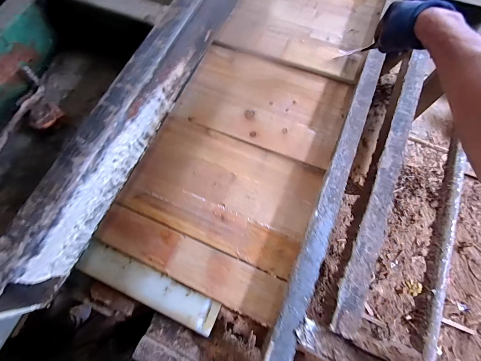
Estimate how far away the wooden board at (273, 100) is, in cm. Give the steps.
Endpoints: (191, 78), (341, 130)
Physical size ≈ 37.3 cm
Apparent size = √((341 − 191)² + (130 − 78)²) = 159 px
Focal length ≈ 240 px
Depth = focal length × physical size ÷ apparent size = 240 × 37.3 ÷ 159 = 56.3 cm
